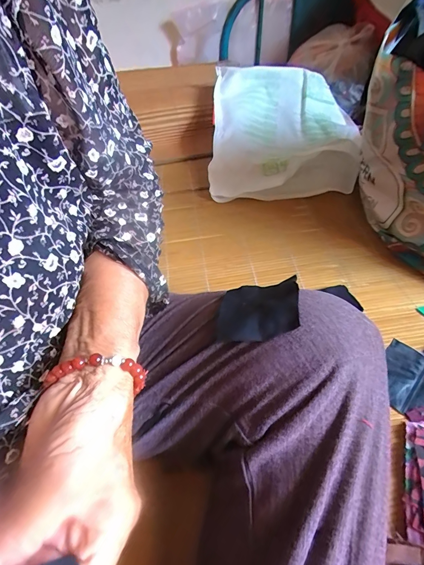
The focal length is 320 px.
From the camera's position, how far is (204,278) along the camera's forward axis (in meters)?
0.495

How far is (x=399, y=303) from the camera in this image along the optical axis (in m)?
0.423

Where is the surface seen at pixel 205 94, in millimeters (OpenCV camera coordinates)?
(-15, -459, 771)

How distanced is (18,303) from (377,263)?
1.533ft

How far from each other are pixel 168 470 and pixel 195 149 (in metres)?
0.661

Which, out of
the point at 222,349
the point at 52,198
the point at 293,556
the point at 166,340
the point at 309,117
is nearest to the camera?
the point at 293,556

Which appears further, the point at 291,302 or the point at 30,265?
the point at 291,302

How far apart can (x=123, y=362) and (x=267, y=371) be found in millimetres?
94

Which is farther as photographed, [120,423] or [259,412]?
[259,412]

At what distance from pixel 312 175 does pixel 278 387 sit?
0.488 metres

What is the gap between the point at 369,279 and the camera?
0.459 metres

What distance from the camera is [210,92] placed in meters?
0.766

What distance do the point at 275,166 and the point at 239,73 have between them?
10.20 inches

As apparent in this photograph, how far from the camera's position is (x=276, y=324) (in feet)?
0.736

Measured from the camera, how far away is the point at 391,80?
1.124 ft

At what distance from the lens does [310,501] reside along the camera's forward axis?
0.183 m

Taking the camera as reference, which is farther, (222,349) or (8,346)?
(222,349)

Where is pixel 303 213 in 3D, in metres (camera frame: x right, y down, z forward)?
(0.163, -0.122, 0.563)

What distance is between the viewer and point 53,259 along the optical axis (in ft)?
0.669

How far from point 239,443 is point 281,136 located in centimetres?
66.4

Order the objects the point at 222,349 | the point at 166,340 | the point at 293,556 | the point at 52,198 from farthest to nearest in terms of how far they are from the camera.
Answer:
1. the point at 166,340
2. the point at 222,349
3. the point at 52,198
4. the point at 293,556

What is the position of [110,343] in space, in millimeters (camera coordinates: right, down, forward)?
(-67, 40, 206)

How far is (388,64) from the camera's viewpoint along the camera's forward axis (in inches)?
13.13
